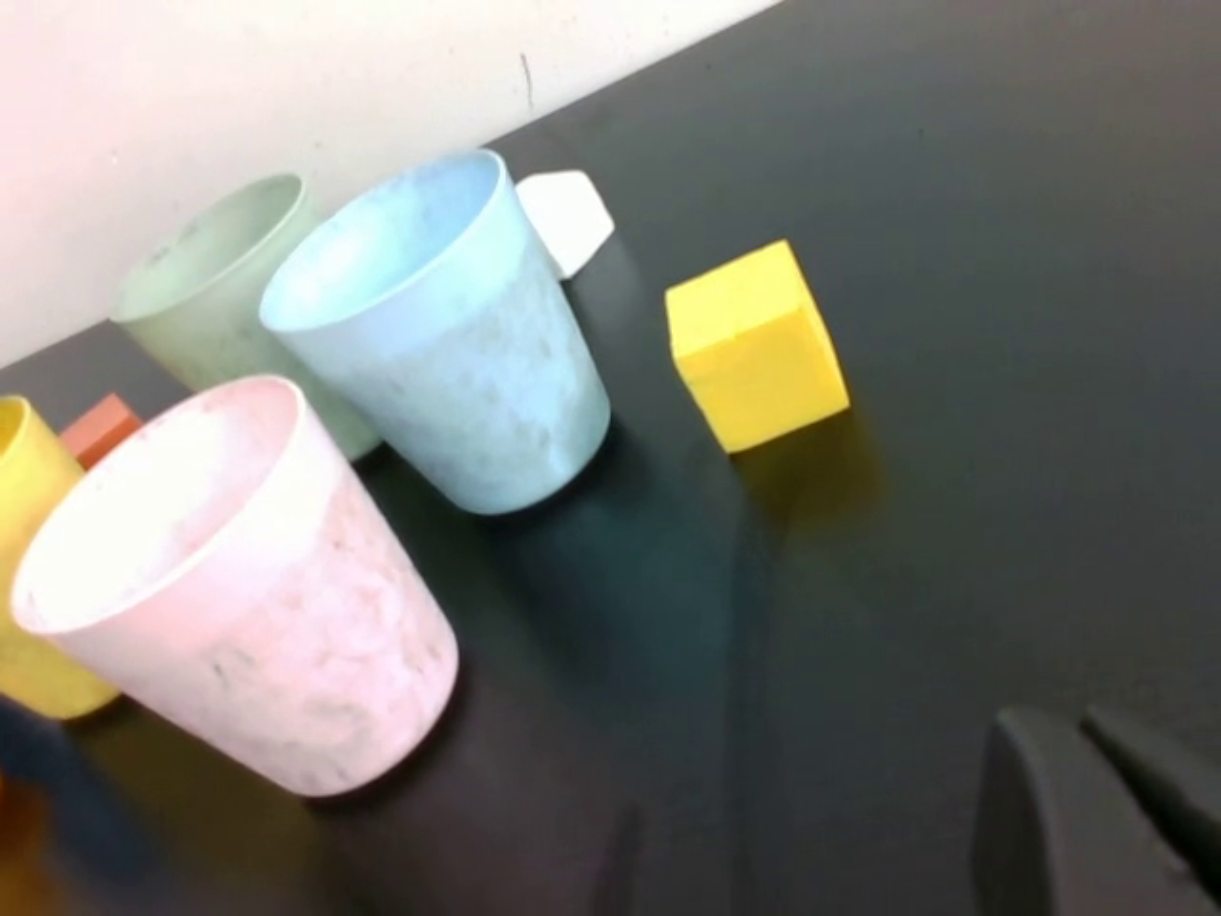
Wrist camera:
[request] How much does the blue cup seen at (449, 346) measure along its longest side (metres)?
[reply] I'd say 0.111 m.
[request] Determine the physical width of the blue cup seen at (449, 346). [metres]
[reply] Best guess: 0.066 m.
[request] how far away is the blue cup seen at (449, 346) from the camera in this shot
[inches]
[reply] Roughly 11.8 in.
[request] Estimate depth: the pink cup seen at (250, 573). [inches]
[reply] Its depth is about 9.5 in.
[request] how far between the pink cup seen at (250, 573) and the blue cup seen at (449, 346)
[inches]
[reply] My estimate is 3.4 in.
